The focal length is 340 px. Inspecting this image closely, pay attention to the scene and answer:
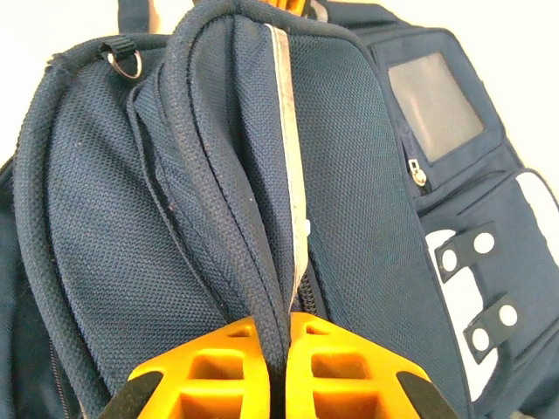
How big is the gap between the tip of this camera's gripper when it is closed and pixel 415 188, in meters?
0.20

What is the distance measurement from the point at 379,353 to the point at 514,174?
11.43 inches

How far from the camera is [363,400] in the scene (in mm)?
59

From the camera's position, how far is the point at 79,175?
0.280ft

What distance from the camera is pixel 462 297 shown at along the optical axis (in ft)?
0.82

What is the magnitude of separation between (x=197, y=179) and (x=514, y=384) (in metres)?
0.30

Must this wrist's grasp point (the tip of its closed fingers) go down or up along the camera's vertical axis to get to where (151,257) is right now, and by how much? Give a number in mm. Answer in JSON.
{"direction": "up", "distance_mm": 21}

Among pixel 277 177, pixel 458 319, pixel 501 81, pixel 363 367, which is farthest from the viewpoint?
pixel 501 81

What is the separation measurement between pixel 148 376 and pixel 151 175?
5.0 centimetres

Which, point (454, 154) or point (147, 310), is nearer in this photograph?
point (147, 310)

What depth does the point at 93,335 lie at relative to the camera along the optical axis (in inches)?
3.20

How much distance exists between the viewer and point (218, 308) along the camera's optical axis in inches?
3.56

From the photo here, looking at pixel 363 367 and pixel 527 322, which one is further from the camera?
pixel 527 322

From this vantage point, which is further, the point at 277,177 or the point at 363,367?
the point at 277,177

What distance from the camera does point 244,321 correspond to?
0.276ft

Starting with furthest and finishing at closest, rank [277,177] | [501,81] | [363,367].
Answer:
[501,81] > [277,177] > [363,367]

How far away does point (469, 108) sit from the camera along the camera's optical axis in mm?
299

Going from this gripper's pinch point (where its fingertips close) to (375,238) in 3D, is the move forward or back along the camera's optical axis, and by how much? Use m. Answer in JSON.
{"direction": "forward", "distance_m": 0.027}

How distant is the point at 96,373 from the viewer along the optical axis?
0.265 ft

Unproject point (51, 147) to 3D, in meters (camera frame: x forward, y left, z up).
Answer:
(0.086, 0.057, 0.015)

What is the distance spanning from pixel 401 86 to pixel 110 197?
0.843 feet

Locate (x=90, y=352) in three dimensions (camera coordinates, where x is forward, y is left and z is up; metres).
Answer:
(0.081, 0.045, -0.034)

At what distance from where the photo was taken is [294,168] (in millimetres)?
88

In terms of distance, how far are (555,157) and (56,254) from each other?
524 millimetres

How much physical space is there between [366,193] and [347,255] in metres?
0.02

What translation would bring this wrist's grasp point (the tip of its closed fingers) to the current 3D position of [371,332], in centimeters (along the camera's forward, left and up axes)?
(2.3, -3.1, -0.9)

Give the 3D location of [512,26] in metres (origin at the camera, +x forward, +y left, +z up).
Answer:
(0.442, -0.304, 0.234)
